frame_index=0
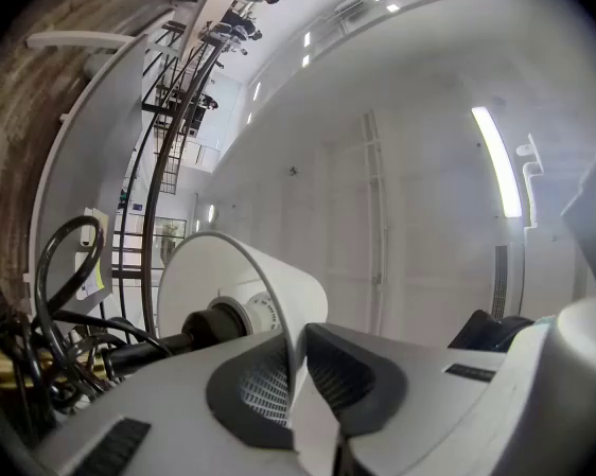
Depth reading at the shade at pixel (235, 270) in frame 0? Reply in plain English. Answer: The shade at pixel (235, 270) in frame 0 sits about 0.15 m away.
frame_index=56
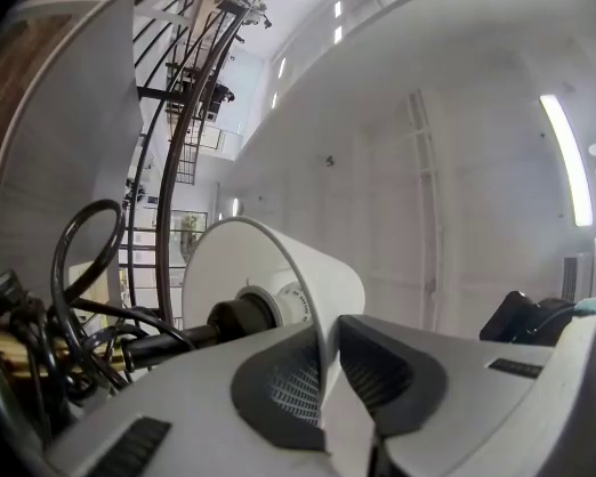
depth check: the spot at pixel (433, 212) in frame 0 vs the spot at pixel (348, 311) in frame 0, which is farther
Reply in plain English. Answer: Probably the spot at pixel (348, 311) in frame 0.
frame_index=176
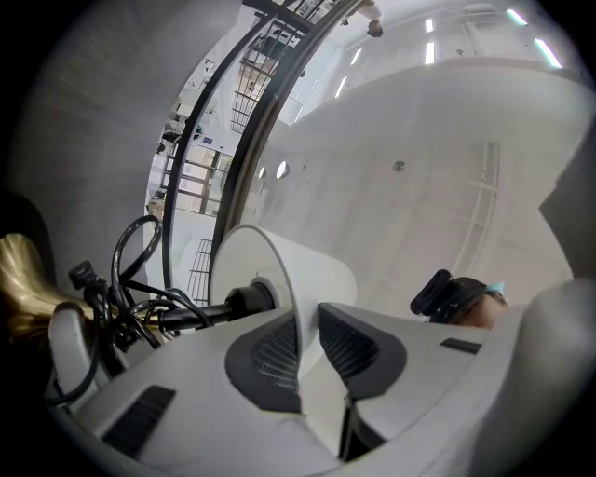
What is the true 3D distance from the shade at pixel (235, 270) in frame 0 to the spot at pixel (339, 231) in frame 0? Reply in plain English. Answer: ~2.80 m
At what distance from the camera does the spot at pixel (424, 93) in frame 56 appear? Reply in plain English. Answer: 1.71 m from the camera.
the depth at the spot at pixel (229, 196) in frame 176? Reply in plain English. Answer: I'd estimate 0.40 m.
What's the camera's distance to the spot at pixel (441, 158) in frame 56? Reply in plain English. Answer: Roughly 1.65 m from the viewpoint.
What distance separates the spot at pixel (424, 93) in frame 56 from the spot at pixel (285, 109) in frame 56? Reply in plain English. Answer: Looks like 2.52 m.
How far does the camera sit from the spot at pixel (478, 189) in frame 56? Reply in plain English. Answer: The depth is 1.30 m.
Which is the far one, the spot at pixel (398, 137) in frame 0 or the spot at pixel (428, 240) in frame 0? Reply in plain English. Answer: Farther: the spot at pixel (398, 137) in frame 0
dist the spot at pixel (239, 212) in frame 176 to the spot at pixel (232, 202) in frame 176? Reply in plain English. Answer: Best guess: 0.04 m.
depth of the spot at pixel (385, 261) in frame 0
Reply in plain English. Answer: Roughly 2.15 m from the viewpoint.
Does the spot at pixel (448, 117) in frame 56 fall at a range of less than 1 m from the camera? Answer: no
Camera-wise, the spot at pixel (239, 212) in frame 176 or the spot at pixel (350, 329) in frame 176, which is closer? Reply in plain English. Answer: The spot at pixel (350, 329) in frame 176 is closer.
